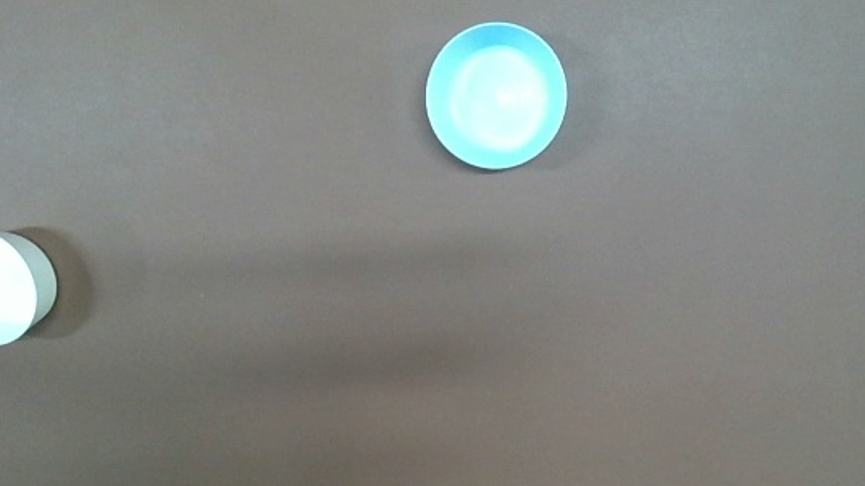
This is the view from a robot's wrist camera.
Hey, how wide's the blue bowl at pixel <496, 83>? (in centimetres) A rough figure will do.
12
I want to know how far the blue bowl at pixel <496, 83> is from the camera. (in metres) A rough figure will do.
0.56
